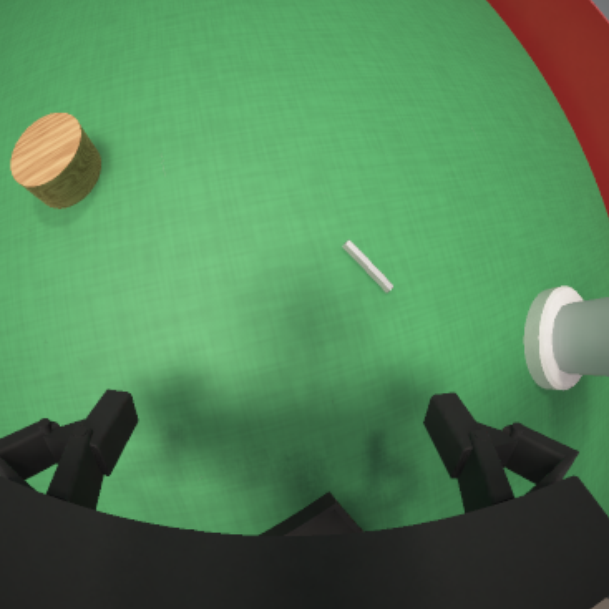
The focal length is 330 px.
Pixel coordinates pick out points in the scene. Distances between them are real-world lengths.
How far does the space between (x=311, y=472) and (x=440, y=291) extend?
5.83 inches

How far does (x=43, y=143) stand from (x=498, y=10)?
0.639 m

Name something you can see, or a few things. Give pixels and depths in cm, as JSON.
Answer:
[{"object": "cylinder", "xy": [57, 161], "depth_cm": 14.1}]

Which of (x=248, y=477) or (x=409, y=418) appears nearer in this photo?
(x=248, y=477)

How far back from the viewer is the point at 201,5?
20.9cm

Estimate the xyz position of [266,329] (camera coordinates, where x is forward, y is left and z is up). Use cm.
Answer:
(19.5, 2.2, -1.5)

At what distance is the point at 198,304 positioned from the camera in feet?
0.618

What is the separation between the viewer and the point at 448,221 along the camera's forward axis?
22.9 centimetres

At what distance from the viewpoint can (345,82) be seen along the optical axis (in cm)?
22.5

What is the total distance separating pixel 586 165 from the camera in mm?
289

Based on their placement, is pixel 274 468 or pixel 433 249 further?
pixel 433 249

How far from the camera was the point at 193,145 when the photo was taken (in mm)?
196

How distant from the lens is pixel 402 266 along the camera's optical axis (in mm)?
217

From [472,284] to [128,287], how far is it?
9.27 inches

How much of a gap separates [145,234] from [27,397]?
0.137 m

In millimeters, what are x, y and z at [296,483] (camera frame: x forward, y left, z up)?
(190, 4, -113)

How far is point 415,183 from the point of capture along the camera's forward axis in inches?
8.90

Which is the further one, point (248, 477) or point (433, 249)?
point (433, 249)
